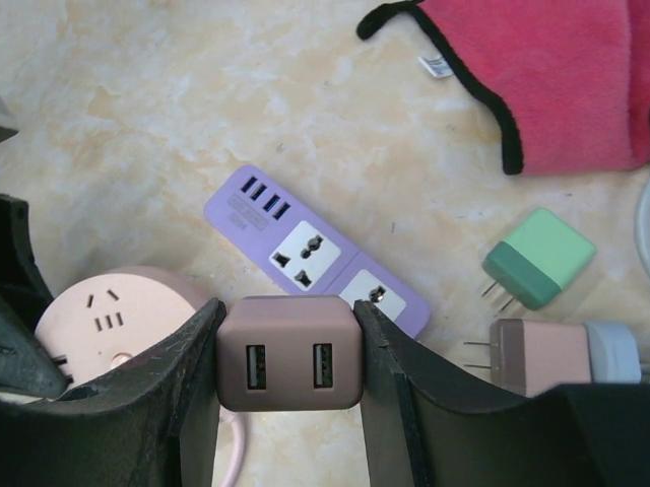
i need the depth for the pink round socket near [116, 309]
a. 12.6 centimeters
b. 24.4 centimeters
b.
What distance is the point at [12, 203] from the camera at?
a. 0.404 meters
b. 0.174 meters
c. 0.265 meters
c.
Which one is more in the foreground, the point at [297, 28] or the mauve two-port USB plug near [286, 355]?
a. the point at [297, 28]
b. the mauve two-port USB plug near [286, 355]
b.
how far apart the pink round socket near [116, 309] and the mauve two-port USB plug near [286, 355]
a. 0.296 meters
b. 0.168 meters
b.
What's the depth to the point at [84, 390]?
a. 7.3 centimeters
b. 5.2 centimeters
a.
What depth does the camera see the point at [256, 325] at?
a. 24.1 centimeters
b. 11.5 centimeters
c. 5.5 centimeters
b.
